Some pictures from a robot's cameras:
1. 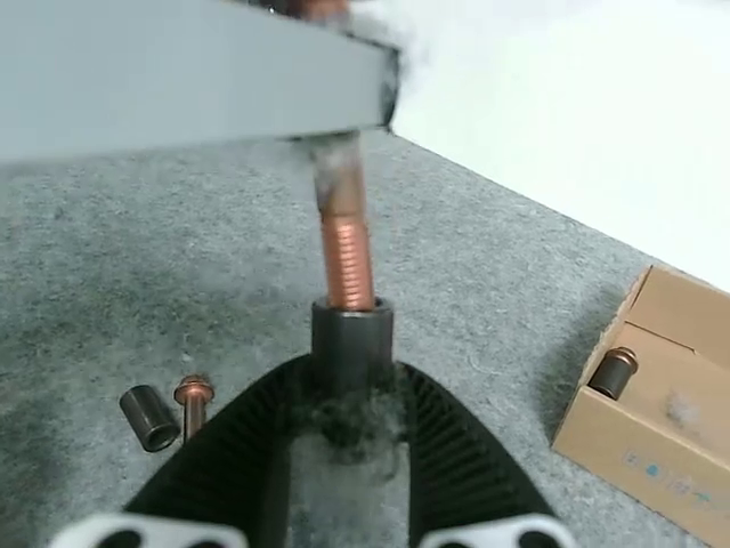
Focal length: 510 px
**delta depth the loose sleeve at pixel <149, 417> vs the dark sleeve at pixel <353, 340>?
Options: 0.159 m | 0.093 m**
0.159 m

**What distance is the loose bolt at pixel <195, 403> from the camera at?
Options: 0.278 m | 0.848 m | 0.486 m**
0.278 m

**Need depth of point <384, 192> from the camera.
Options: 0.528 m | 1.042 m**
0.528 m

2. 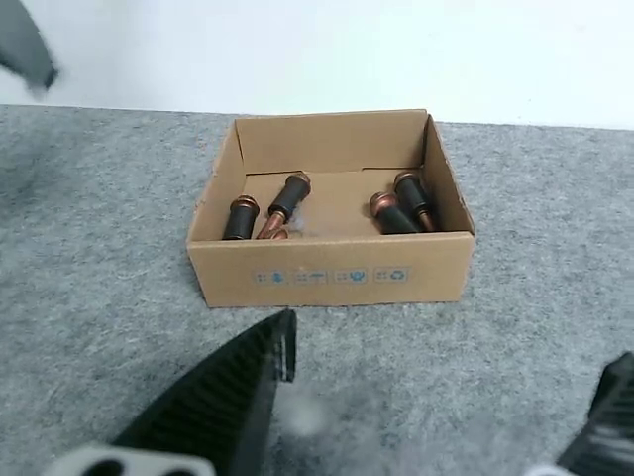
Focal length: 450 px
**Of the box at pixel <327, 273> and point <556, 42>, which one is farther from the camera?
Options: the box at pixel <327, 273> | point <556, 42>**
point <556, 42>

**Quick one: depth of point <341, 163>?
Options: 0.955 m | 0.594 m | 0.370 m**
0.370 m

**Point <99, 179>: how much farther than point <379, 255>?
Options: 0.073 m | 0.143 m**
0.143 m

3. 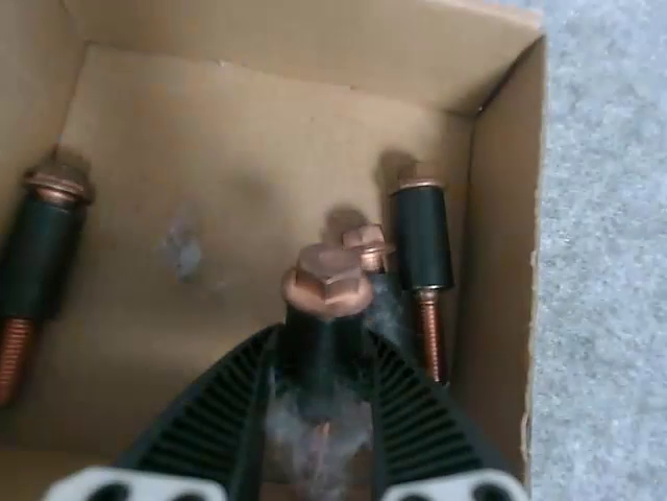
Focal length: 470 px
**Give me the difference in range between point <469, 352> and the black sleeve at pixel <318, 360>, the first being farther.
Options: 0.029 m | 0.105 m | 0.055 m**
0.055 m

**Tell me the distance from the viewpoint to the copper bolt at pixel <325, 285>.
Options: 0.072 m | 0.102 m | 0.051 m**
0.102 m

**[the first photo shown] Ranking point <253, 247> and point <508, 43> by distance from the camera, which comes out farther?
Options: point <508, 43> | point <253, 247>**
point <508, 43>

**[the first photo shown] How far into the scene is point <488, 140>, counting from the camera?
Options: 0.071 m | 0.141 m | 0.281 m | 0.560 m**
0.560 m

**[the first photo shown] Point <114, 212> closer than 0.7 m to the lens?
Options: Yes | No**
Yes

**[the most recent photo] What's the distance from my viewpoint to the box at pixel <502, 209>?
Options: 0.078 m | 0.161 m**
0.161 m

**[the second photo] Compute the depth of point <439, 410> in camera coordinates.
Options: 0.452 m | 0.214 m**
0.214 m

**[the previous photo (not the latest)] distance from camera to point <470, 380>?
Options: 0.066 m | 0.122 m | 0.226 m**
0.226 m

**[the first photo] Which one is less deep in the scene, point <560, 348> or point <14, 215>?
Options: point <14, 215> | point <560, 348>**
point <560, 348>

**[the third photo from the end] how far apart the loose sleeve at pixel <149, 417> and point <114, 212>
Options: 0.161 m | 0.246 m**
0.246 m

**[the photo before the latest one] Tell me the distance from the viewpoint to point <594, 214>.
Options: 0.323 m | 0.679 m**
0.323 m

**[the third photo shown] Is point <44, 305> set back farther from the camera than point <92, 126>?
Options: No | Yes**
No

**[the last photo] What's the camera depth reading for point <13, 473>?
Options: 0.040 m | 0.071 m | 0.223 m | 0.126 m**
0.126 m

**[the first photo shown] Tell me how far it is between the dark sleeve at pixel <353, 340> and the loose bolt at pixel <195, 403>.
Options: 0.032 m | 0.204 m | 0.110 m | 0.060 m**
0.204 m

